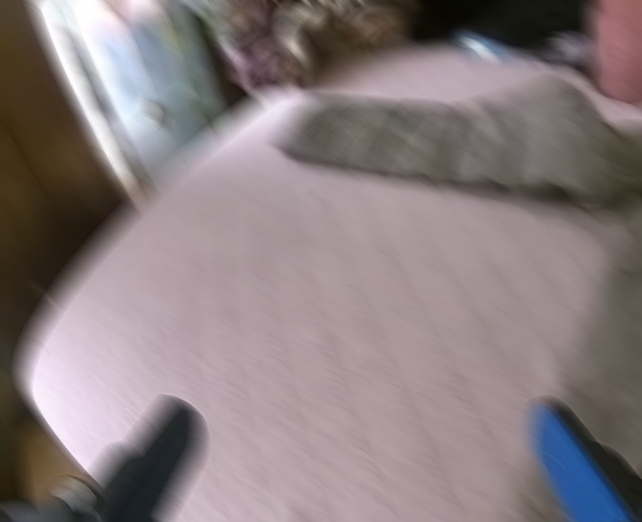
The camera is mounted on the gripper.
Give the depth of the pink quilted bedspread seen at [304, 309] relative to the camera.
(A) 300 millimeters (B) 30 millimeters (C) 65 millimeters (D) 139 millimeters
(A)
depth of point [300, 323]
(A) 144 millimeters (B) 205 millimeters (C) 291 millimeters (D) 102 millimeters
(C)
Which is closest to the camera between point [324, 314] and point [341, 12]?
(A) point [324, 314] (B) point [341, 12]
(A)
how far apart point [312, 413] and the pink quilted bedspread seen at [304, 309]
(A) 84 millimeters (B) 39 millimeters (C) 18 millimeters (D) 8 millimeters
(A)
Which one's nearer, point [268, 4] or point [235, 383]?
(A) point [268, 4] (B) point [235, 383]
(B)
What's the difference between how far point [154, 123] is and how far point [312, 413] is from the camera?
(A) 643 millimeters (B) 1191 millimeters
(A)
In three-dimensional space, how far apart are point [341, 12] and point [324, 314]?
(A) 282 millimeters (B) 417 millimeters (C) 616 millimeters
(C)
